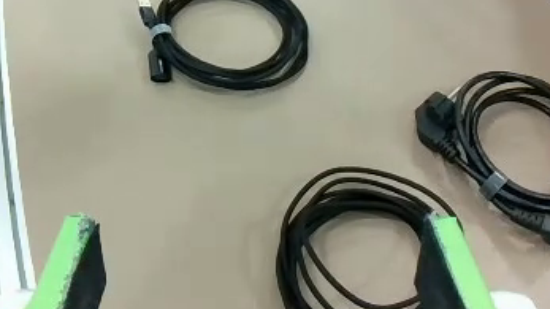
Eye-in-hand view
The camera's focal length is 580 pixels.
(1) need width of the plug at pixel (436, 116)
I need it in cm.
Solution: 3.3
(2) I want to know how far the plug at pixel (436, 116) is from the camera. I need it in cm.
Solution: 46.1
